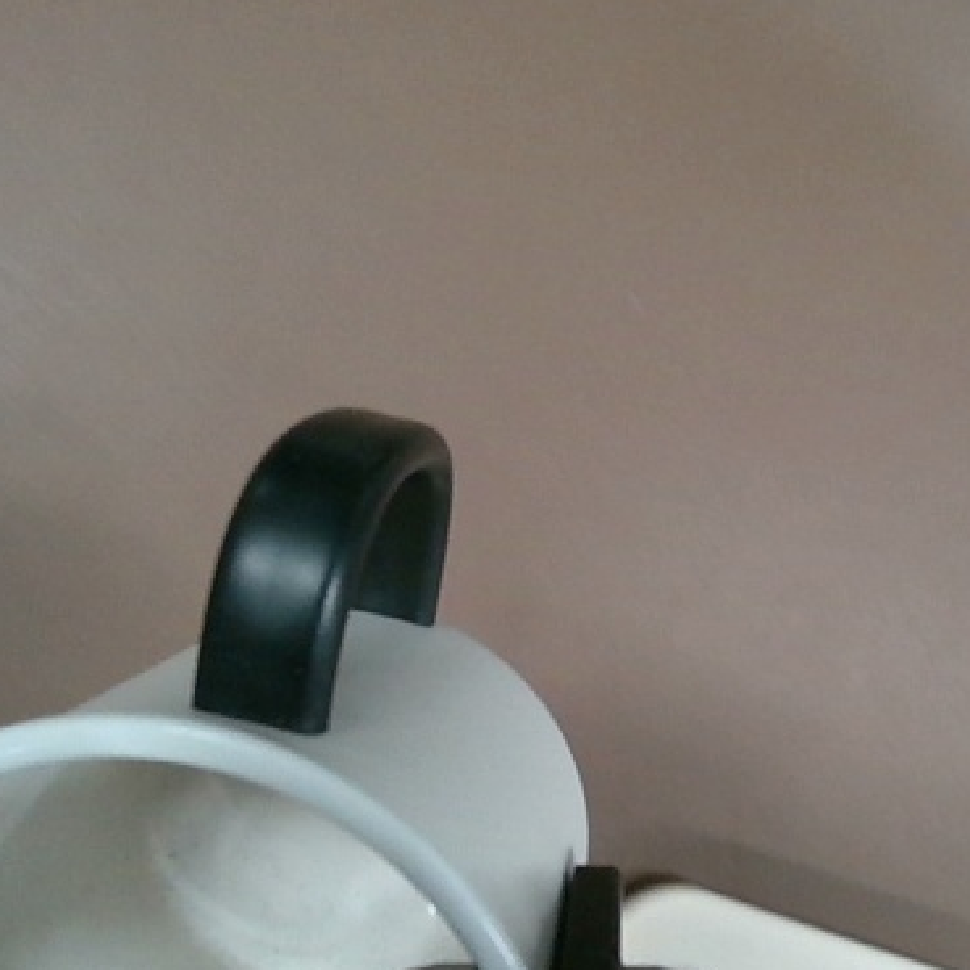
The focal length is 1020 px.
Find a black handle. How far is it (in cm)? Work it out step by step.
Pixel: (343, 513)
Edge pixels: (294, 729), (365, 413)
Size in the image = √((365 − 294)² + (729 − 413)²) = 324 px
True size ≈ 3.6 cm
Depth = focal length × true size / size in the image = 1020 × 3.6 / 324 = 11.3 cm
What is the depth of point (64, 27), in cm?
34.4
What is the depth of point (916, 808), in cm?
44.4
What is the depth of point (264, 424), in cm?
36.8
